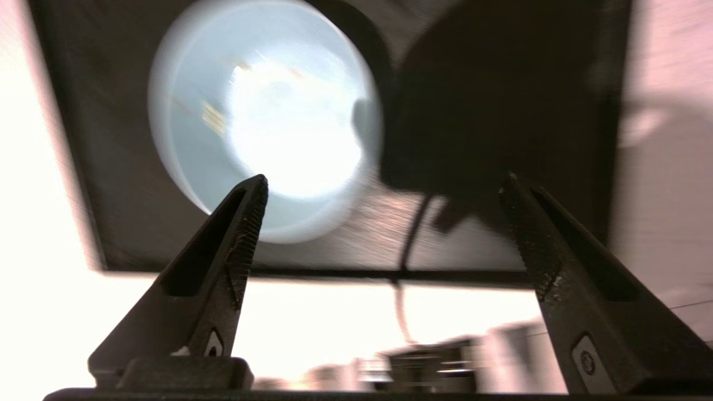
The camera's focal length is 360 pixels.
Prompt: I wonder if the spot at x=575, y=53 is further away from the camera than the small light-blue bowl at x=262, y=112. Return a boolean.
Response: false

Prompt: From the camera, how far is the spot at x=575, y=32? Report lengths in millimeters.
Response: 189 millimeters

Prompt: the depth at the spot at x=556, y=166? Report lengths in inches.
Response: 8.1 inches

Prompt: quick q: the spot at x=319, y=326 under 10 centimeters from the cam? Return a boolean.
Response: false

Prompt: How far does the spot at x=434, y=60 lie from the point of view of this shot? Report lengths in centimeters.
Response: 20.7 centimeters

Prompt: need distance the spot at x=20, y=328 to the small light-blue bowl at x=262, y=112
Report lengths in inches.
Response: 12.9 inches

